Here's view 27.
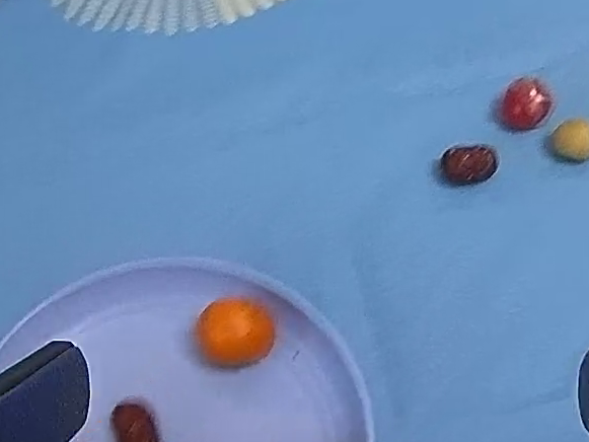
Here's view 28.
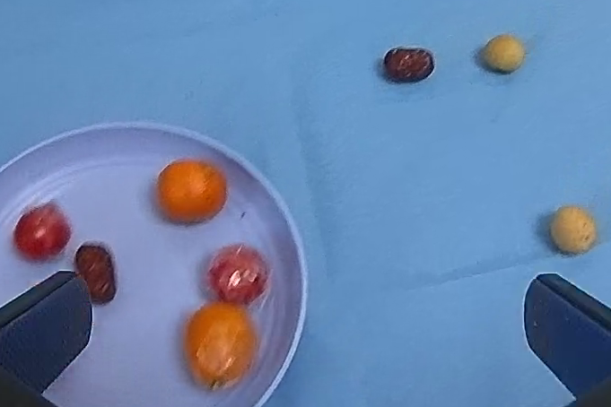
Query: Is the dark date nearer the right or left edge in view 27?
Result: left
